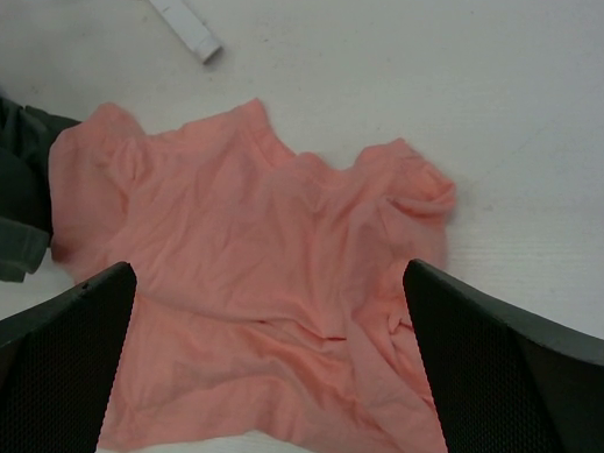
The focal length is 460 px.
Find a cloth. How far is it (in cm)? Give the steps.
Position in the image: (269, 255)
Endpoints: (248, 430), (253, 102)
Apparent size = √((253 − 248)² + (430 − 102)²) = 328 px
True size ≈ 30.7 cm
Depth = focal length × true size ÷ apparent size = 460 × 30.7 ÷ 328 = 43.1 cm
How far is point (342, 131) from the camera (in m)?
0.430
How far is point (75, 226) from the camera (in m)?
0.453
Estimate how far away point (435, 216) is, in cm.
35.1
